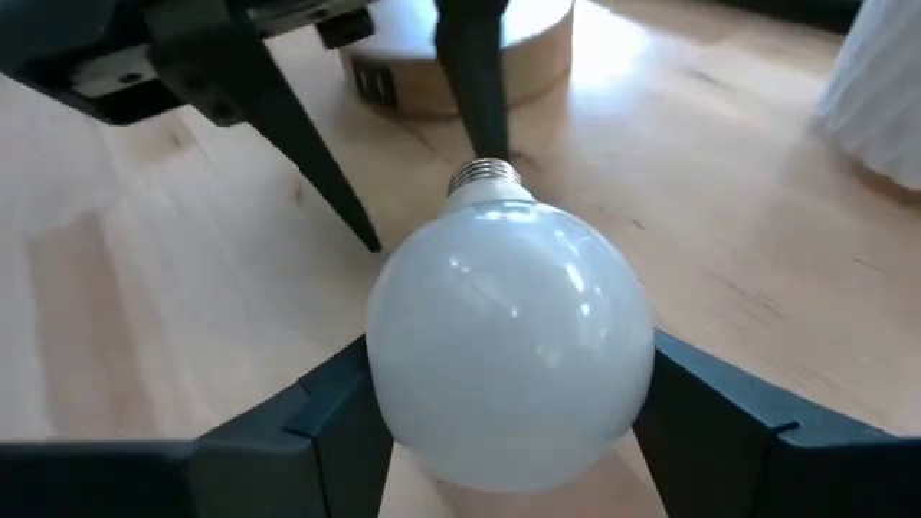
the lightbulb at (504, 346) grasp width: 5.1 centimeters.
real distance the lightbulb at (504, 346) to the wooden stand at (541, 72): 21.5 centimeters.
